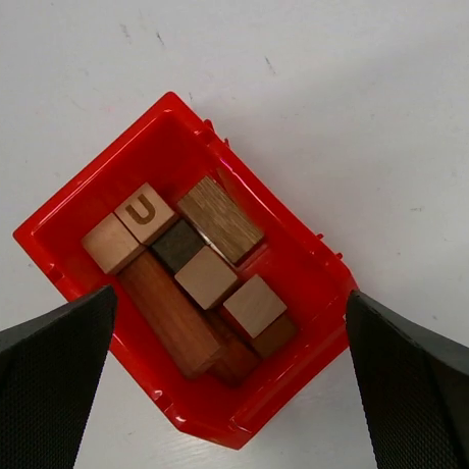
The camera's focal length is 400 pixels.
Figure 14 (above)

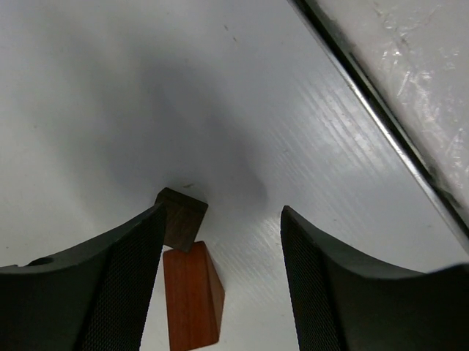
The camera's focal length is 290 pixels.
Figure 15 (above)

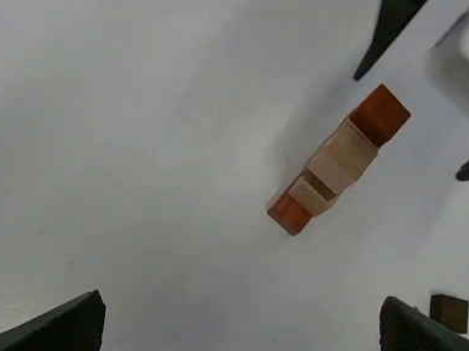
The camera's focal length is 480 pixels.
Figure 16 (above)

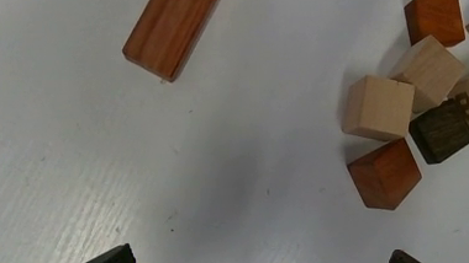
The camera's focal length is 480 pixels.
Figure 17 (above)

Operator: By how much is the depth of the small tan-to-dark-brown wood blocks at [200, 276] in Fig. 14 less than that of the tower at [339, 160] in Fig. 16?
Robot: 2.2in
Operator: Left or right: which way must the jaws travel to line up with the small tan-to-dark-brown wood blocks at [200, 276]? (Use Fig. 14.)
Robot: Left
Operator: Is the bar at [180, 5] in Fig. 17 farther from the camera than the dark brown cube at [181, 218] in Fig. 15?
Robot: Yes
